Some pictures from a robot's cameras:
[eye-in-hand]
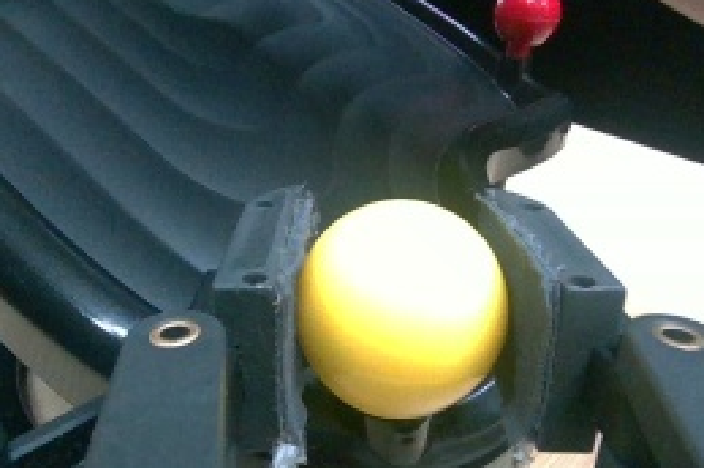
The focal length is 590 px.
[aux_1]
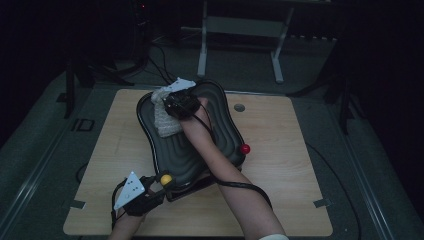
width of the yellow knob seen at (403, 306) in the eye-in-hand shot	3.2 cm
